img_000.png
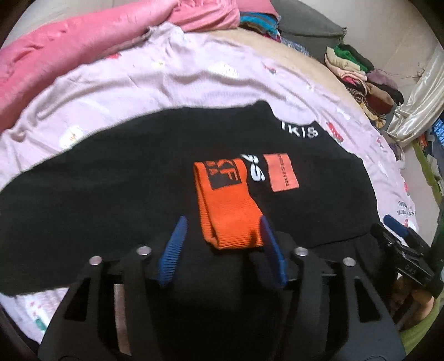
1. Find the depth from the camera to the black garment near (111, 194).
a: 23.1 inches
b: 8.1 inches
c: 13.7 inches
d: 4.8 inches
d
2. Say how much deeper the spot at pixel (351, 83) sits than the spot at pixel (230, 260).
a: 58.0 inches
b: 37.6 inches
b
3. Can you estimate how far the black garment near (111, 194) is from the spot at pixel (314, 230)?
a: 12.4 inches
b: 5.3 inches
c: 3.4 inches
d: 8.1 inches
d
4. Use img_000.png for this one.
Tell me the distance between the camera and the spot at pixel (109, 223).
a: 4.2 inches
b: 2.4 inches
a
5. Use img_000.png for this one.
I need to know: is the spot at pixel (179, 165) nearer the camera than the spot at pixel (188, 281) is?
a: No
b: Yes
a
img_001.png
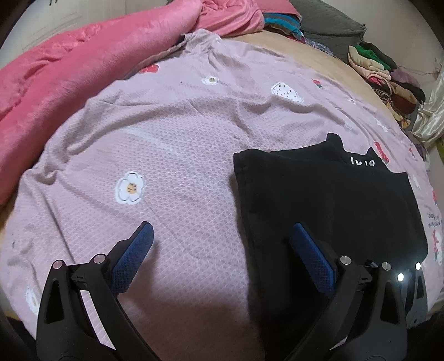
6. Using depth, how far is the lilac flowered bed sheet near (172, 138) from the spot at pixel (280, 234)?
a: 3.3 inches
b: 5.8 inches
b
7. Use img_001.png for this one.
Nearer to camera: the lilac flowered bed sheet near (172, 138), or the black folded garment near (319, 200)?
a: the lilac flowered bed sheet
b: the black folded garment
b
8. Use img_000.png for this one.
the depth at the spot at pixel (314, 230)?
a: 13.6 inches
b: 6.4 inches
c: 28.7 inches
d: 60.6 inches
b
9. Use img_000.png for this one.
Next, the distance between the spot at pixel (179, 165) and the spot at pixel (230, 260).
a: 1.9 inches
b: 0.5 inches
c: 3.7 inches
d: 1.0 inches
c
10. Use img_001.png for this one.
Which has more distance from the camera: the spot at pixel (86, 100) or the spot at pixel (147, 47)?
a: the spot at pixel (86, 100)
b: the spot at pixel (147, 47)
b
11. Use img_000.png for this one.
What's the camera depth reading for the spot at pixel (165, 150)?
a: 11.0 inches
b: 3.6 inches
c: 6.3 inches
c
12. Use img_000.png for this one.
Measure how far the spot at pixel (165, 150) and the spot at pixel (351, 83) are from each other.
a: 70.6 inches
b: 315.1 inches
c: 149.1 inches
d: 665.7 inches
a
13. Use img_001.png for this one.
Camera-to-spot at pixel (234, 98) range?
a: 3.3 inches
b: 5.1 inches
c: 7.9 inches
c
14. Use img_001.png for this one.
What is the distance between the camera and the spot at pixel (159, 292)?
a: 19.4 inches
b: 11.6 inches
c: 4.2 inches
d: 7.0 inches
c
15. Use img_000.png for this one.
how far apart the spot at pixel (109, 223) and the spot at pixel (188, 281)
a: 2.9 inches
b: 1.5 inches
a
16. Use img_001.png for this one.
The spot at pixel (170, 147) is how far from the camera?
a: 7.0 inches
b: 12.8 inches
a
